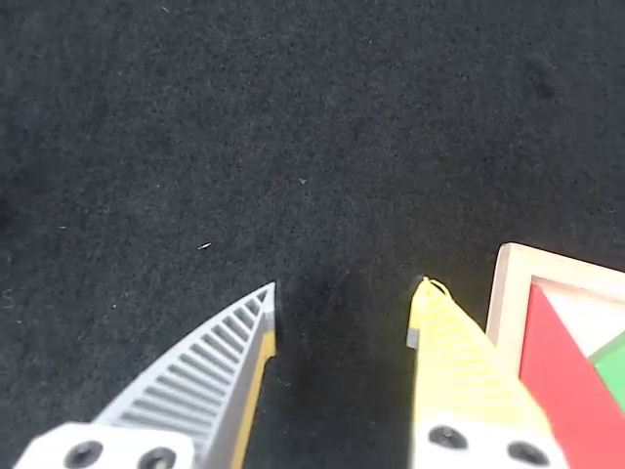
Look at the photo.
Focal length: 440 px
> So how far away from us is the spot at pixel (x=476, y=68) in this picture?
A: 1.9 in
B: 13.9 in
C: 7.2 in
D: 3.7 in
C
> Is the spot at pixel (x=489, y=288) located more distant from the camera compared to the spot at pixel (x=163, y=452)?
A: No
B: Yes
B
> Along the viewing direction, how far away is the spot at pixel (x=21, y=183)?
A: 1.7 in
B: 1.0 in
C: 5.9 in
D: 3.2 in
C
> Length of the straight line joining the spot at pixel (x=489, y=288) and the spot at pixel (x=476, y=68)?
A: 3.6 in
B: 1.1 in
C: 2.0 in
A
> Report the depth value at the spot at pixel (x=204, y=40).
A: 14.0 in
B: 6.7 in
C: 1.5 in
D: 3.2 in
B
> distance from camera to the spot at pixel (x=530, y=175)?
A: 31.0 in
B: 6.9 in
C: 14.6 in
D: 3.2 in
B
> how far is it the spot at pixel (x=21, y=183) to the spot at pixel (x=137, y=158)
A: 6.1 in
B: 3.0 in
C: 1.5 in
C
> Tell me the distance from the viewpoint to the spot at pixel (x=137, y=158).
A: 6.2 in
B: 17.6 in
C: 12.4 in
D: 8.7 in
A
